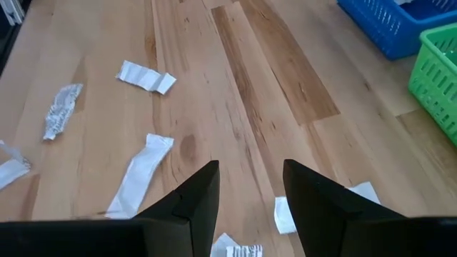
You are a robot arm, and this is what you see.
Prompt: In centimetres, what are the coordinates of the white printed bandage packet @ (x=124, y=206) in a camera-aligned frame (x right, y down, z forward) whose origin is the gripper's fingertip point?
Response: -10.8, 5.2, 9.7

